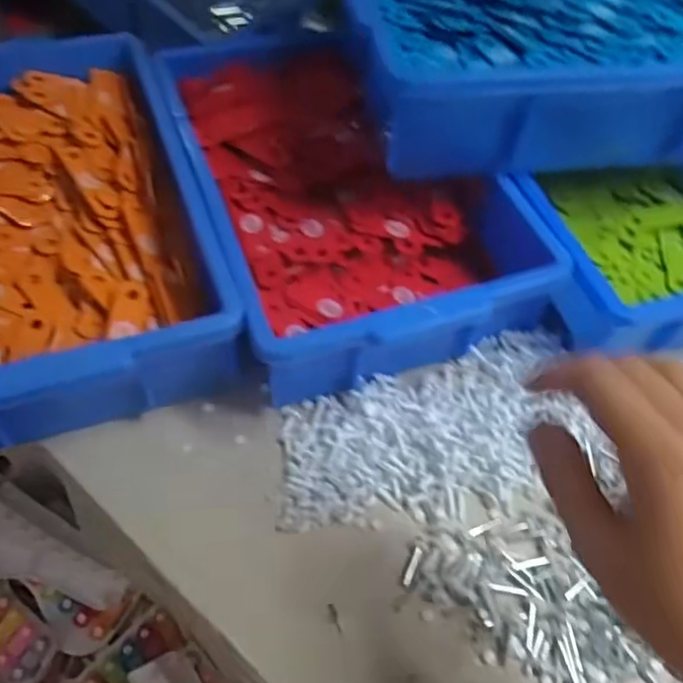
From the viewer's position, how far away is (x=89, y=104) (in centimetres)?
57.4

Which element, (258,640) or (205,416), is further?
(205,416)

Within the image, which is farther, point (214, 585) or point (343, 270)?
point (343, 270)

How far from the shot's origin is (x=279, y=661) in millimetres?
380

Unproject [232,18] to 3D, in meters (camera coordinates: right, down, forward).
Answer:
(-0.129, -0.380, 0.743)

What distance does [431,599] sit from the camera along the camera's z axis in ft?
1.35

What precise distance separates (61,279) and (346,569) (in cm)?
31.8

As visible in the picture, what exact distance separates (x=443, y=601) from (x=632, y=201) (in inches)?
17.63

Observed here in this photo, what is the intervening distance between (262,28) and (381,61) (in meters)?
0.28

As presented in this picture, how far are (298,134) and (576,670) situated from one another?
46.9cm

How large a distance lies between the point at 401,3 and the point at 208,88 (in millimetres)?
186

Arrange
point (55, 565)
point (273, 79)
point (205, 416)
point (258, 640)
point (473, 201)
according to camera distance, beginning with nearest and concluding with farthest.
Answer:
point (258, 640), point (205, 416), point (473, 201), point (273, 79), point (55, 565)

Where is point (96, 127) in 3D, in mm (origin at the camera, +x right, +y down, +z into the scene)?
(-218, -190, 561)

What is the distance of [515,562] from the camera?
0.43 m

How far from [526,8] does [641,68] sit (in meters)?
0.11

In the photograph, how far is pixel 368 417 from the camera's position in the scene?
0.47 m

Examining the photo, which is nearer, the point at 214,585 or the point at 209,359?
the point at 214,585

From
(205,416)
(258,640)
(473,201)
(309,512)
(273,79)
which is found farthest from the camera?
(273,79)

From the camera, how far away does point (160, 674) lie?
0.77m

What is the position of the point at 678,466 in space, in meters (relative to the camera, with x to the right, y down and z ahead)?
(0.127, 0.047, 0.239)

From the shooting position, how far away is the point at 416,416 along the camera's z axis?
0.47 meters

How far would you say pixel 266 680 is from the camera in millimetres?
373

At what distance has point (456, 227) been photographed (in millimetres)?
547
